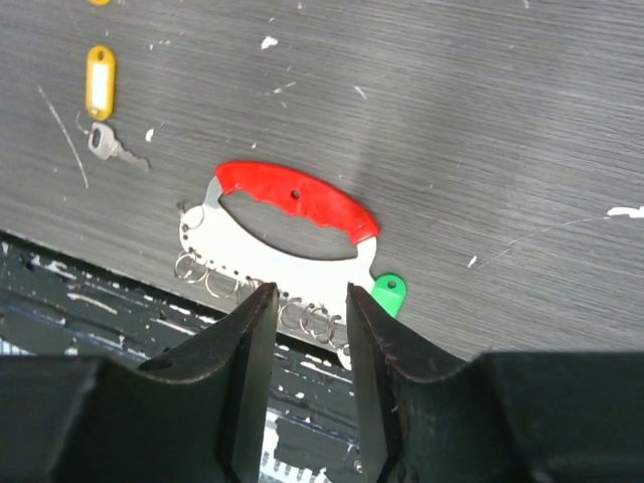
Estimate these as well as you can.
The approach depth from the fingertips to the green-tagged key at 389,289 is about 6.3 centimetres.
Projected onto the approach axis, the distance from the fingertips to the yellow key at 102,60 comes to 18.7 centimetres.
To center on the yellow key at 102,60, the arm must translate left.
